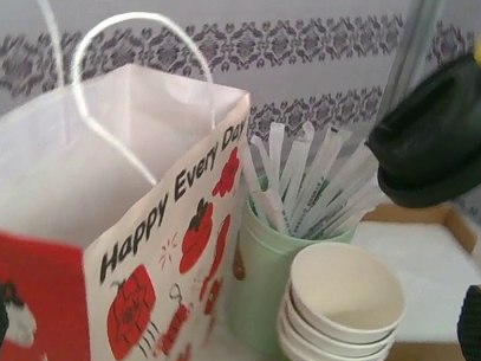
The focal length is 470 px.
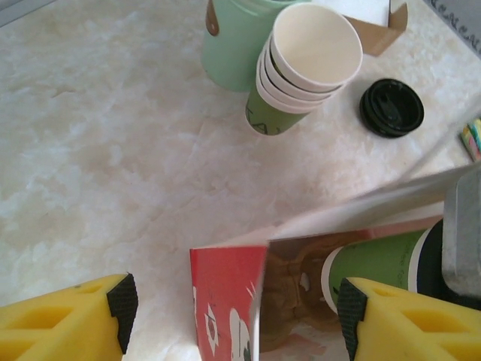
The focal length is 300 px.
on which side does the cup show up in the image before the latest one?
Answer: right
